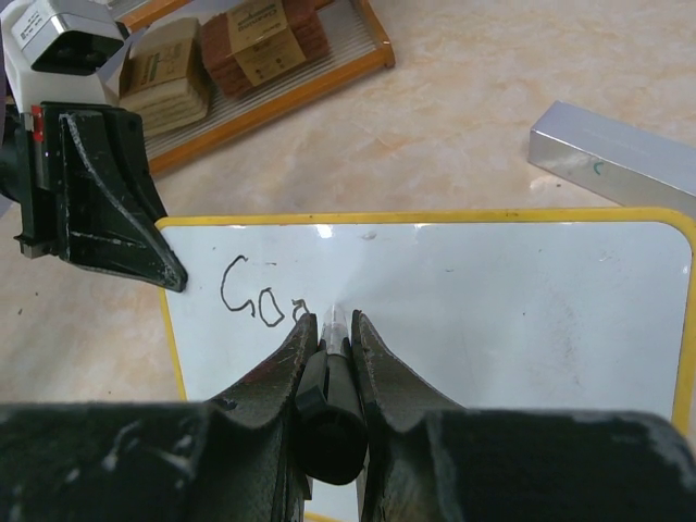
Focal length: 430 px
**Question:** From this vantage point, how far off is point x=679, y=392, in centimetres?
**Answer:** 19.1 cm

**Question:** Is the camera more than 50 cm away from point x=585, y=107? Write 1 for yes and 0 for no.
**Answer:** 0

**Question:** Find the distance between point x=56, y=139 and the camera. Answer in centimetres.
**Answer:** 25.9 cm

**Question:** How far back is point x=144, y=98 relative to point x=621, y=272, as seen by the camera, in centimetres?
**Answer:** 33.0 cm

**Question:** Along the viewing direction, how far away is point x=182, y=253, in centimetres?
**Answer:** 29.0 cm

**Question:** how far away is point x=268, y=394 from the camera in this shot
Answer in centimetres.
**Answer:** 8.2 cm

